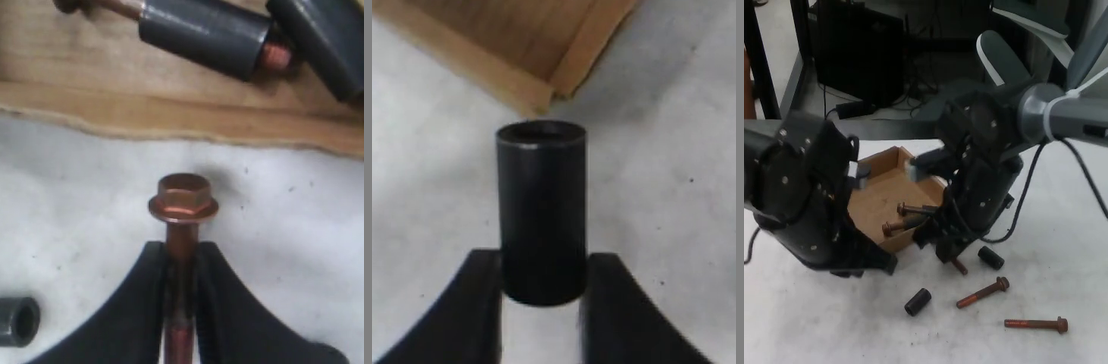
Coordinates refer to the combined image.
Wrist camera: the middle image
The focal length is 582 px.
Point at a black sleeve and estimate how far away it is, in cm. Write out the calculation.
Position in the image: (540, 198)
Edges: (541, 120), (541, 306)
Apparent size = 306 - 120 = 186 px
True size ≈ 3.7 cm
Distance from the camera = focal length * true size / apparent size = 582 * 3.7 / 186 = 11.6 cm
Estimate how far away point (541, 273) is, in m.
0.112
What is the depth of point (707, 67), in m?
0.168
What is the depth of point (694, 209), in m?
0.168
